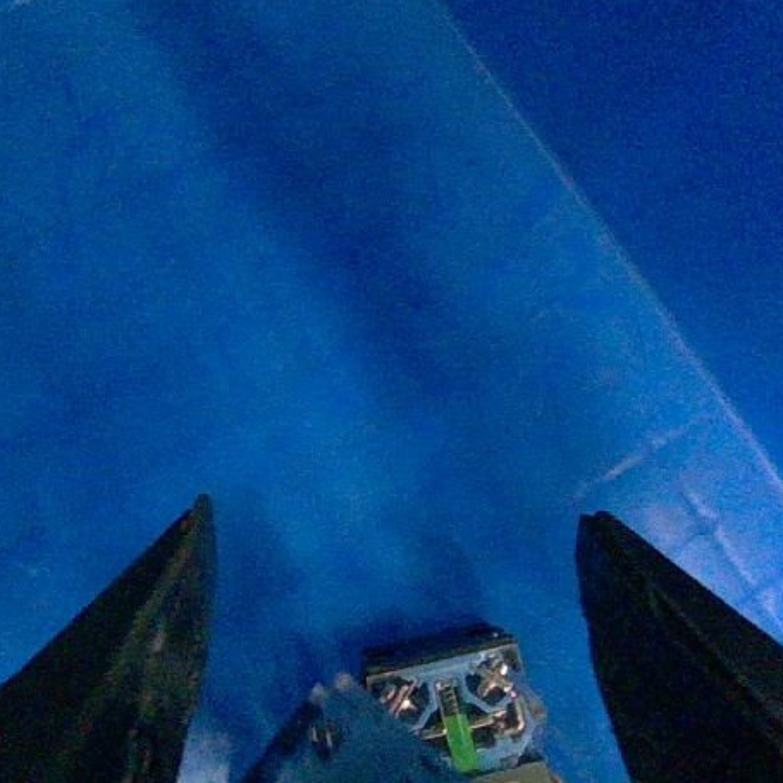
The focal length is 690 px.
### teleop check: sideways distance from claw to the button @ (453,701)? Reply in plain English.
With respect to the gripper tips, the lateral displacement of the button @ (453,701) is 1.7 centimeters to the right.

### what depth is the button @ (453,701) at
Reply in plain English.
In this image, the depth of the button @ (453,701) is roughly 14.5 centimeters.

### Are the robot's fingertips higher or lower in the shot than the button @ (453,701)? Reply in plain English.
In the shot, the robot's fingertips appear higher than the button @ (453,701).

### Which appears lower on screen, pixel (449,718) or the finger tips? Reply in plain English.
Pixel (449,718) is lower in the picture.

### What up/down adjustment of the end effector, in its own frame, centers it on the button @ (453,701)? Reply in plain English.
The up/down offset of the button @ (453,701) from the tool axis, in the end effector's frame, is 6.3 centimeters down.

